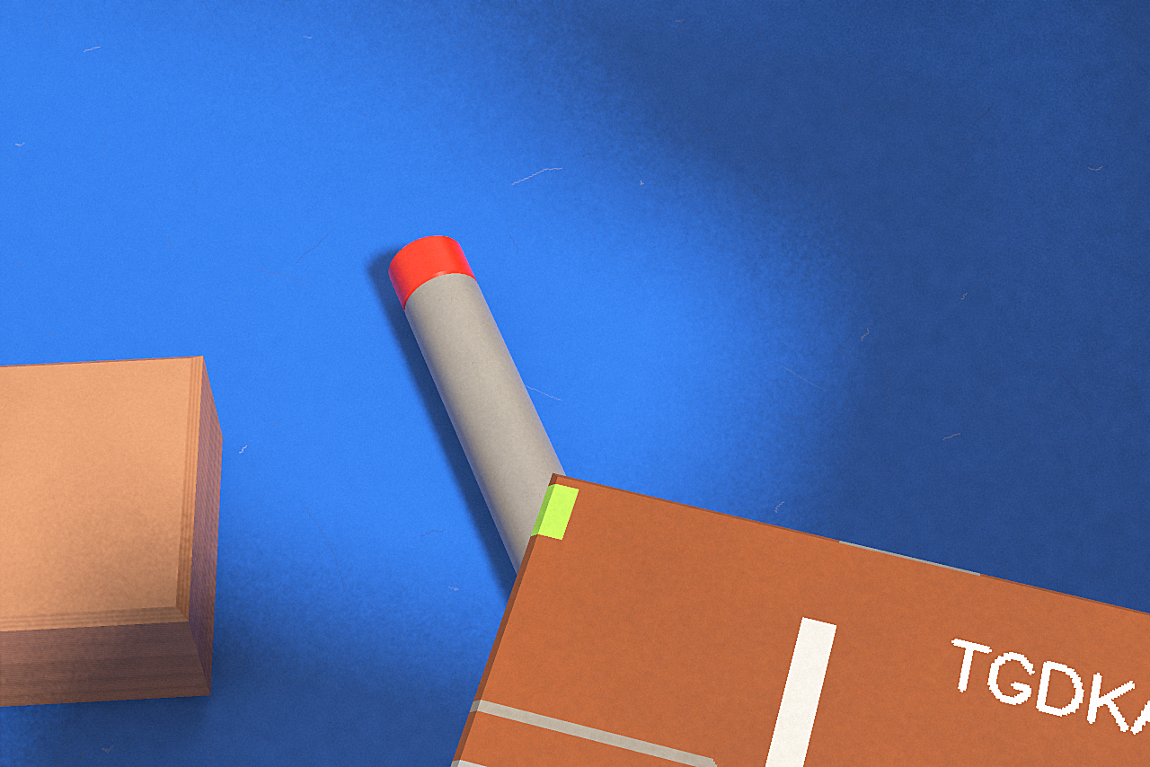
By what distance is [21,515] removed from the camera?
0.375 metres

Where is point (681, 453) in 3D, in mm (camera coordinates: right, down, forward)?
(21, 14, 420)

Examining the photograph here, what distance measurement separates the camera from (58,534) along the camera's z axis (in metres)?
0.372

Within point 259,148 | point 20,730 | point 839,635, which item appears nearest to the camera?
point 839,635

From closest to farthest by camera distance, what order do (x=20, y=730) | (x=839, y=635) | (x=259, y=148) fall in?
1. (x=839, y=635)
2. (x=20, y=730)
3. (x=259, y=148)

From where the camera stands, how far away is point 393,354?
43.5 centimetres

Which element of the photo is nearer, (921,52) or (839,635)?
(839,635)

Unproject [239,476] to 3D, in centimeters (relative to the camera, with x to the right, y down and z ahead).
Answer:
(-6.7, 1.9, 41.7)

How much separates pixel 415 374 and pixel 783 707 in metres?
0.240

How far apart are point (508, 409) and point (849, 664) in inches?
8.22

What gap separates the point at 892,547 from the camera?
407 millimetres

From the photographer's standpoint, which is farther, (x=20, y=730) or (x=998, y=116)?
(x=998, y=116)

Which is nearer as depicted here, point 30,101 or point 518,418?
point 518,418

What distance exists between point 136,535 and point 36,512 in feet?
0.063

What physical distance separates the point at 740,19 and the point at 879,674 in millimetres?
313

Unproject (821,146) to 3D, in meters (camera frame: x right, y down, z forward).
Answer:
(0.055, -0.053, 0.469)

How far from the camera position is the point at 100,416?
38.8 cm

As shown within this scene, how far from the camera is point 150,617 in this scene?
1.194ft

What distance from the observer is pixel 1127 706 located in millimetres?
200

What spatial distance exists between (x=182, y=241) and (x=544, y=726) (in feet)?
0.901

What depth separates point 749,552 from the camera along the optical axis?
0.690 ft

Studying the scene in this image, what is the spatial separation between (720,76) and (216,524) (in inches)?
6.37

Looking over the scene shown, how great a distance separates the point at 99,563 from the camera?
14.52 inches
